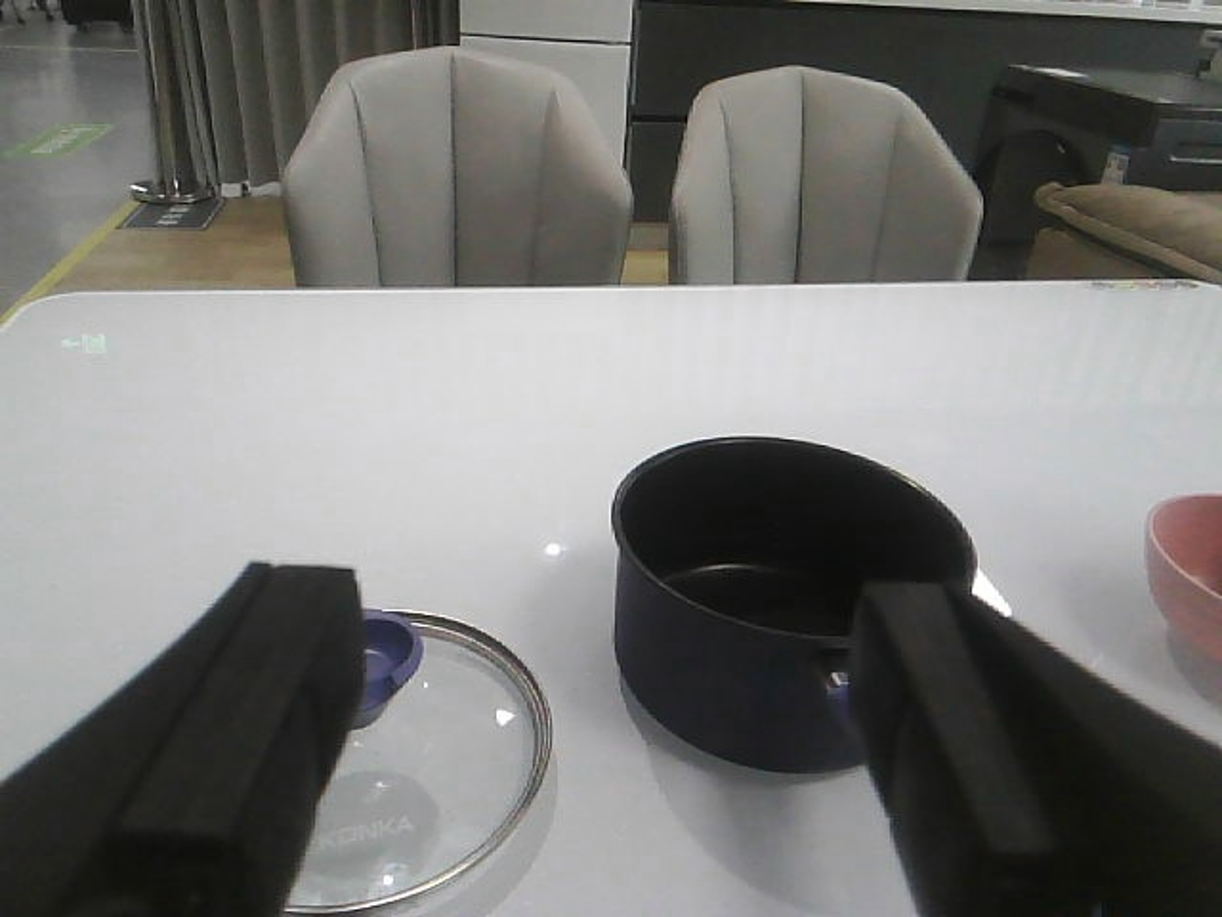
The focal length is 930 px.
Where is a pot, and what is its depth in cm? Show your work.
Position in the image: (753, 539)
Endpoints: (672, 730), (846, 453)
Span in pixels = √((846 - 672)² + (730 - 453)²) = 327 px
Real span ≈ 17.1 cm
Distance from the camera = focal length · real span / span in pixels = 930 · 17.1 / 327 = 48.6 cm
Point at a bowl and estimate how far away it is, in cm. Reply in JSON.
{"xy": [1186, 524], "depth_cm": 53.5}
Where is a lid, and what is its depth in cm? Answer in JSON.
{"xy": [440, 778], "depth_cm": 41.0}
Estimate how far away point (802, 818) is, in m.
0.40
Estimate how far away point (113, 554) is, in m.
0.54
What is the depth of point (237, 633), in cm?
9.1
